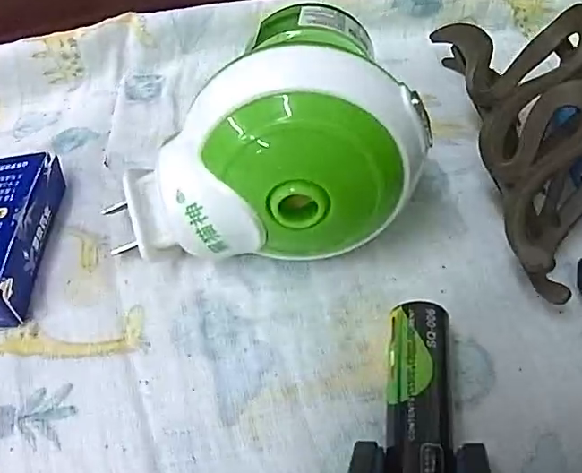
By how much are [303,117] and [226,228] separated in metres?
0.036

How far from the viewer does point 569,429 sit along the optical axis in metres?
0.119

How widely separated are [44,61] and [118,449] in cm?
15.8

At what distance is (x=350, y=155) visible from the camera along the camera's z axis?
0.408ft

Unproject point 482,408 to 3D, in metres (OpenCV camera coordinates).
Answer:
(0.047, 0.043, 0.125)

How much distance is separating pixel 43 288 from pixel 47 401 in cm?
3.8

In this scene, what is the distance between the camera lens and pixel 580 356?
132mm

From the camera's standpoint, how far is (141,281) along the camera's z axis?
15.6 centimetres

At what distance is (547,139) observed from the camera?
0.149m

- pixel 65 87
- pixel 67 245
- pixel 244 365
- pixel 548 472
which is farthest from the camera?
pixel 65 87

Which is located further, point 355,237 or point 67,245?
point 67,245

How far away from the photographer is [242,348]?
0.141m

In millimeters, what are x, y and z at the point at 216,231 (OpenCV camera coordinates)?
(-20, -2, 143)

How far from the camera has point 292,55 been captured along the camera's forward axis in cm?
12.4

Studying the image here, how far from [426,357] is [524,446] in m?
0.034

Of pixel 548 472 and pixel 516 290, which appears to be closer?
pixel 548 472

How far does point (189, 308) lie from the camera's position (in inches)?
5.88

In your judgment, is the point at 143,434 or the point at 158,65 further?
the point at 158,65

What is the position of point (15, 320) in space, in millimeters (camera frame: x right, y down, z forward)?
(-83, 21, 148)

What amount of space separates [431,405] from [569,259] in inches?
2.89

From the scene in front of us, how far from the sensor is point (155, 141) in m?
0.192

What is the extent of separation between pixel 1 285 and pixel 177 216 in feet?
0.183

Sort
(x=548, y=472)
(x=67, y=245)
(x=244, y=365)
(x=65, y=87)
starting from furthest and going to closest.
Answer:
1. (x=65, y=87)
2. (x=67, y=245)
3. (x=244, y=365)
4. (x=548, y=472)
